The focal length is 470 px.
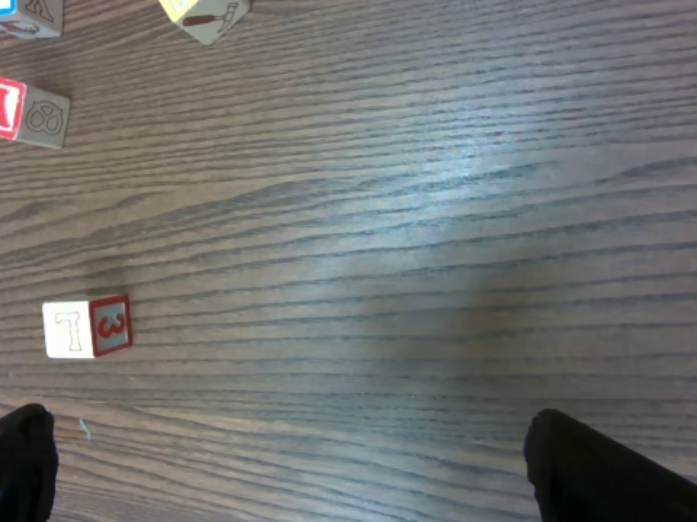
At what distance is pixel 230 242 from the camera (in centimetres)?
23.3

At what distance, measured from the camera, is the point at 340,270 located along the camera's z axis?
221mm

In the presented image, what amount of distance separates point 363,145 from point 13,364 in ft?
0.825

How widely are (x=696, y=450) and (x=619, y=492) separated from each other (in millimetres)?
158

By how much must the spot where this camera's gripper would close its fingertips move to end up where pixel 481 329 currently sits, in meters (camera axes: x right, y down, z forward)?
(0.066, -0.005, 0.115)

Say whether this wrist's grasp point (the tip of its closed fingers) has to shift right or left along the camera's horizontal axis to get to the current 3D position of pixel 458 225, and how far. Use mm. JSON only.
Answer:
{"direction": "right", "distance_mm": 56}

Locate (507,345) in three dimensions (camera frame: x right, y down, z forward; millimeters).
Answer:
(67, 36, 207)

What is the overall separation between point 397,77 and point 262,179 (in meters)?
0.077

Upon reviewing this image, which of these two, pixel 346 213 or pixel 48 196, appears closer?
pixel 346 213

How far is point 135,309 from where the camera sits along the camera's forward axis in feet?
0.817

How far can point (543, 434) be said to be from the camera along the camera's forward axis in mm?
93

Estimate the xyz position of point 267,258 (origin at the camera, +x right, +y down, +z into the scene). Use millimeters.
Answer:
(-40, -1, 229)

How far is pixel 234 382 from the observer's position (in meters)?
0.238

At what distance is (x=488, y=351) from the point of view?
0.209 m

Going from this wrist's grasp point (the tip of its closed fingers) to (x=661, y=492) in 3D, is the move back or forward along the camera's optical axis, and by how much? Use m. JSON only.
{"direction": "back", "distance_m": 0.028}

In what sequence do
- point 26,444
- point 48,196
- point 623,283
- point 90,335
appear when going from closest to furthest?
1. point 26,444
2. point 623,283
3. point 90,335
4. point 48,196

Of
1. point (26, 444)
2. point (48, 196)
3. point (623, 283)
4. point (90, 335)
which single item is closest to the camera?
point (26, 444)

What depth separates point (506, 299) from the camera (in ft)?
0.676

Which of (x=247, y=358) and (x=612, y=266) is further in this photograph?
(x=247, y=358)

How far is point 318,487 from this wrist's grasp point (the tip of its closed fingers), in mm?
157

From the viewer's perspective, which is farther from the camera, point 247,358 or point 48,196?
point 48,196

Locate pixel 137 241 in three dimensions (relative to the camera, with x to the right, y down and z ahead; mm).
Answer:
(-115, -11, 246)

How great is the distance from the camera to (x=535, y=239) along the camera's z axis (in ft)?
0.662

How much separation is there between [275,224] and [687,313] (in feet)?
0.566

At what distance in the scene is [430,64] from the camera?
0.206 metres

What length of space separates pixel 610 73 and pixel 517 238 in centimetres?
7.2

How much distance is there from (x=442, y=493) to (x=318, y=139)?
171 millimetres
